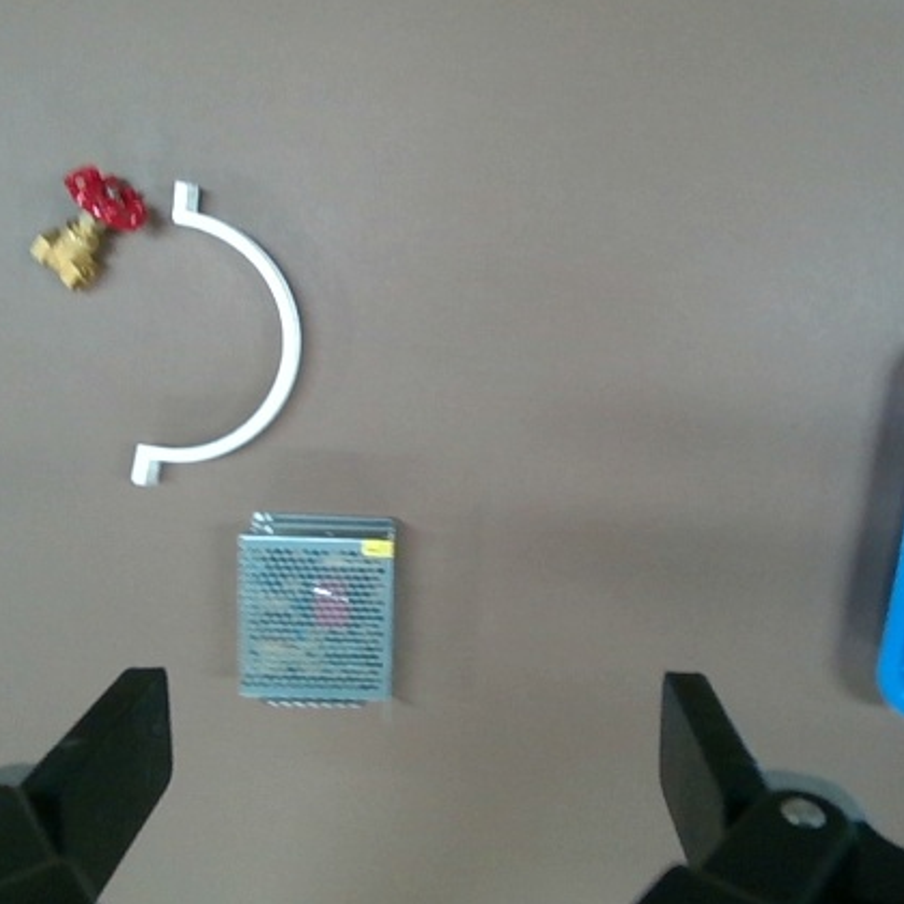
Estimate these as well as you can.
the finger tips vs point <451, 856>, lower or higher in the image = higher
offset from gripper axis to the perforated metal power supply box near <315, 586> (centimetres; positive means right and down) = (-8.9, 9.1)
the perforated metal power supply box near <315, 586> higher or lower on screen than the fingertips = higher
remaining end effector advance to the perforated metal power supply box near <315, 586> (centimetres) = 37.1
